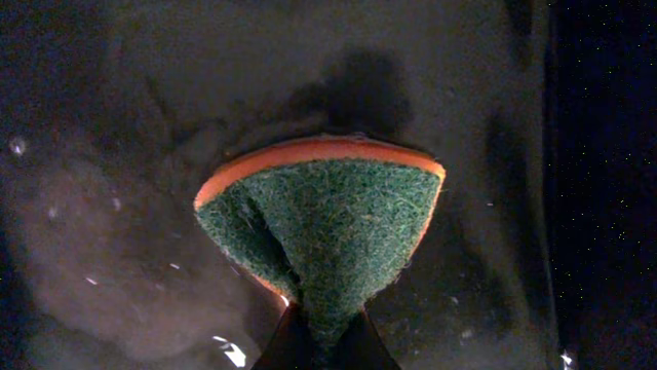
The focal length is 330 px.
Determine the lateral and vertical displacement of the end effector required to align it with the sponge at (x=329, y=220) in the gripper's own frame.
The offset is 0.1 centimetres to the right and 3.0 centimetres up.
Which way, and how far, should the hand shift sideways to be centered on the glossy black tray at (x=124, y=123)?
About 5.4 centimetres to the left.
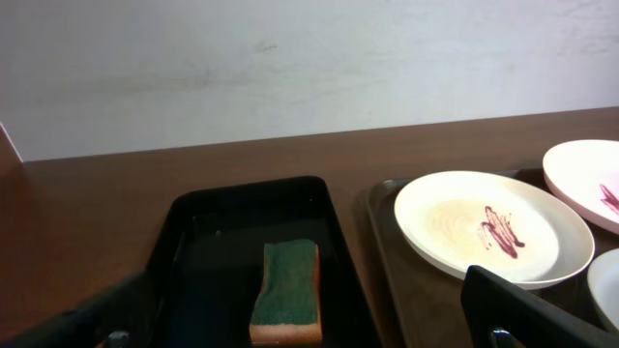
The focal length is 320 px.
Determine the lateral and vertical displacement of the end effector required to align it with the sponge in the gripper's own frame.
The offset is 1.7 centimetres to the left and 13.3 centimetres down.
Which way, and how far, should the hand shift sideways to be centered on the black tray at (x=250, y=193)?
About 7.4 centimetres to the left.
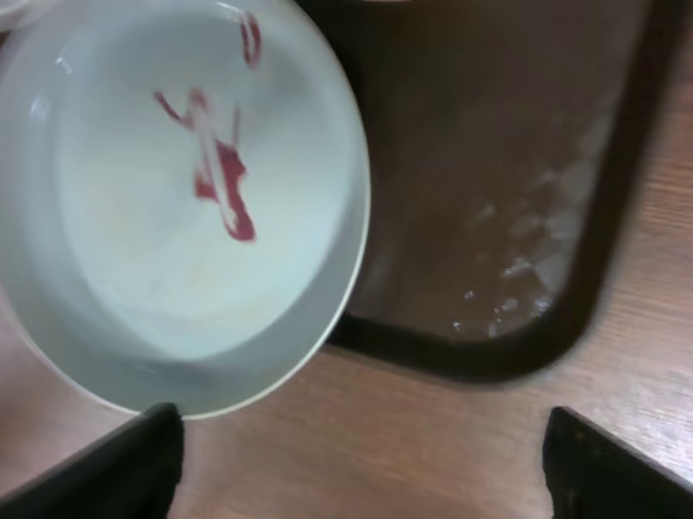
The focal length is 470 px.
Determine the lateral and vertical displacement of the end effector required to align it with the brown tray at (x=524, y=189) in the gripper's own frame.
The offset is 6.2 centimetres to the right and 2.0 centimetres up.
